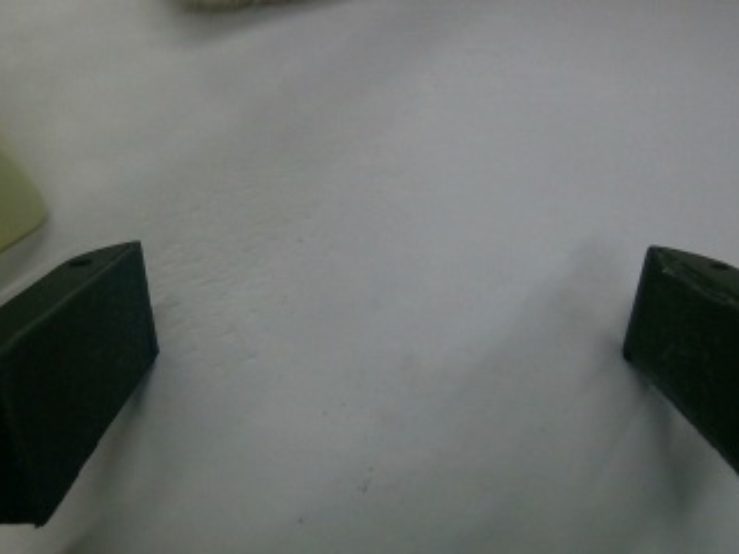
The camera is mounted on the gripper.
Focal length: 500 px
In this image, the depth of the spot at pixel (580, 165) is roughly 12.0 cm.
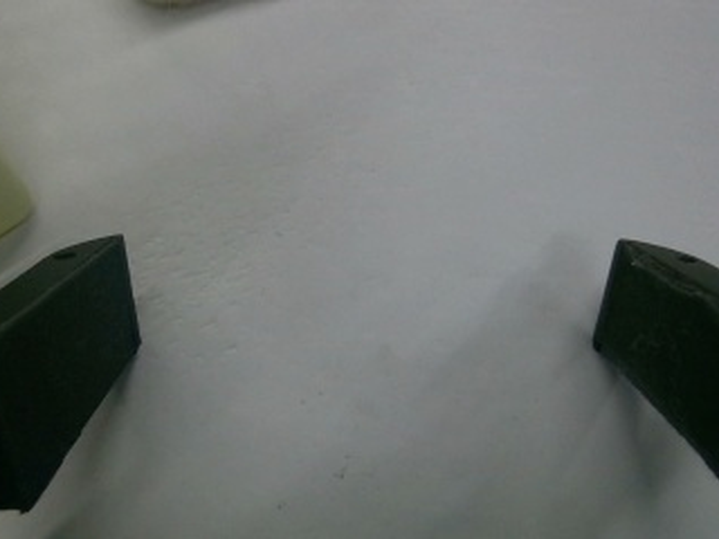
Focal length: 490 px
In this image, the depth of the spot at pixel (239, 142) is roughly 11.7 cm.
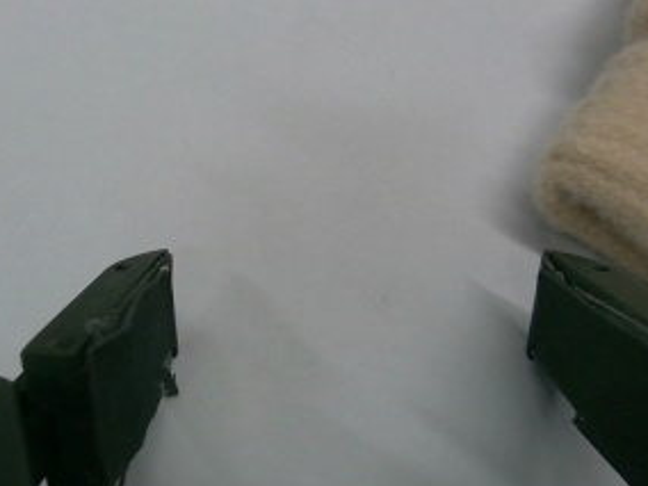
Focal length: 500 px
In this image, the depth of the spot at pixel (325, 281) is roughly 11.3 cm.
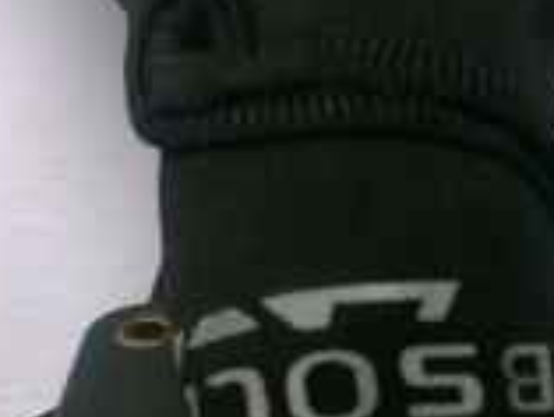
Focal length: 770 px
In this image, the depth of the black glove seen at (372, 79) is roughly 7.1 cm.
